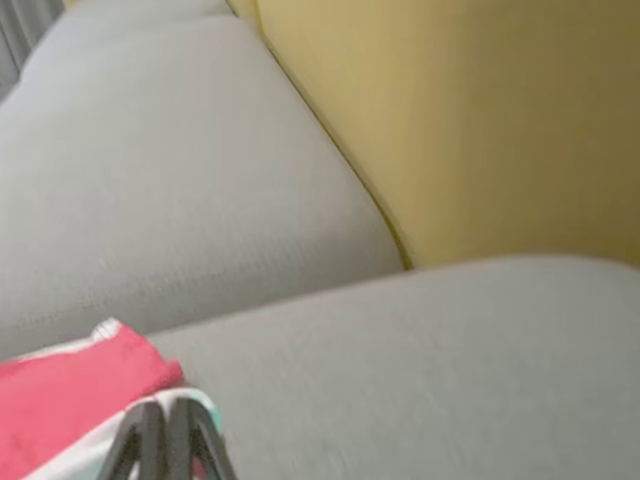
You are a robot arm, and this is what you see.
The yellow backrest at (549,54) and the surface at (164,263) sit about 30.7 centimeters from each other.
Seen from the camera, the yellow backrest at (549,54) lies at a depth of 45.8 centimeters.
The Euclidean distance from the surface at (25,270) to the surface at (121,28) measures 118.2 centimeters.
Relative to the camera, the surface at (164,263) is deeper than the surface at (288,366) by 19.1 centimeters.
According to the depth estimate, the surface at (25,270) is 54.3 centimeters from the camera.
